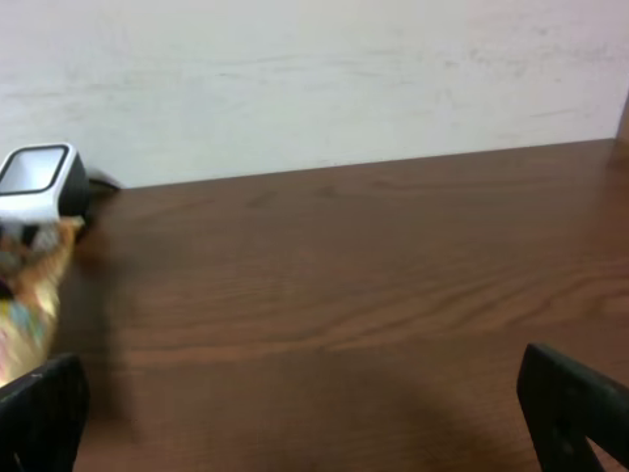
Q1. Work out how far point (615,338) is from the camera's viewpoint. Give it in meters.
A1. I'd estimate 0.317 meters.

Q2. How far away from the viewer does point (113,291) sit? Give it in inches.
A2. Roughly 15.3 inches.

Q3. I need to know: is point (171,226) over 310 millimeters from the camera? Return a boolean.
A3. True

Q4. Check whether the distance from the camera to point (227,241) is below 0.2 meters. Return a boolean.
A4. False

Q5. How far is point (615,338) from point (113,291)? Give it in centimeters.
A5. They're about 41.4 centimeters apart.

